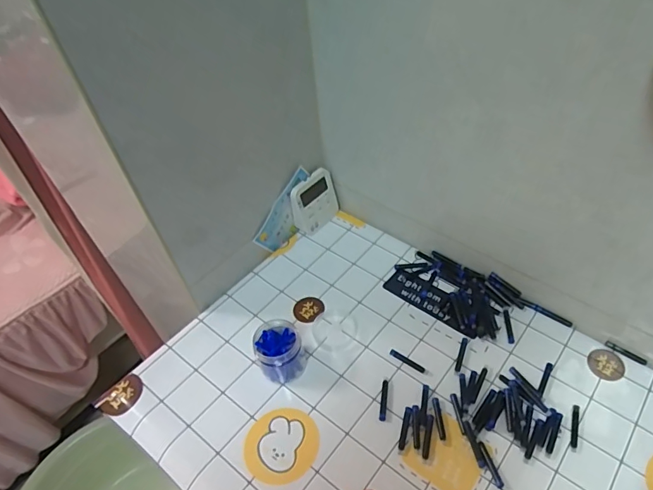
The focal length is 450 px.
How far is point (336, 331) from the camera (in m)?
0.558
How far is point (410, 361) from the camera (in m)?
0.524
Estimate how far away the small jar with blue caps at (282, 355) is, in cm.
50.7
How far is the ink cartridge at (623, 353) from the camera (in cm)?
53.3
